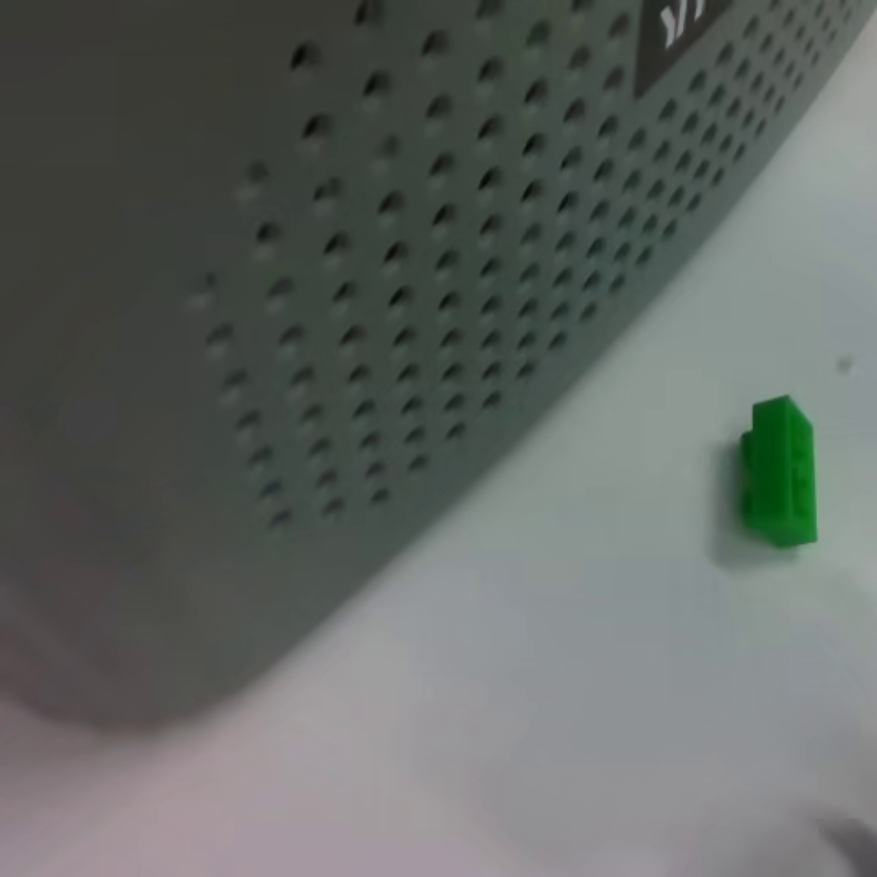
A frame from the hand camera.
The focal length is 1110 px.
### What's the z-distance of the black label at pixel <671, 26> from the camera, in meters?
0.193

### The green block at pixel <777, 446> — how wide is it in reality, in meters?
0.016

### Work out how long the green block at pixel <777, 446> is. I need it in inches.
1.4

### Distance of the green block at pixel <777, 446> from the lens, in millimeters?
256

